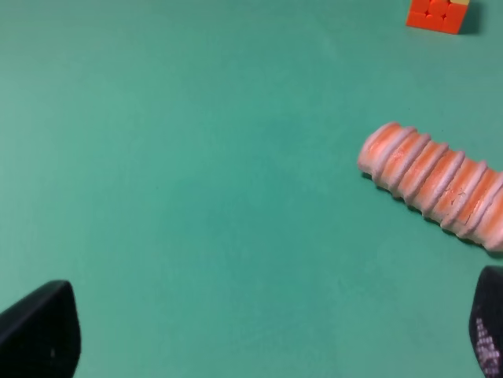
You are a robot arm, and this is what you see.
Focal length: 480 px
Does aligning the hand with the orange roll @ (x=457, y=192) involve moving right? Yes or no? Yes.
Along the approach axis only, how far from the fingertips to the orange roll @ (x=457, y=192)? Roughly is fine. Around 23 cm.
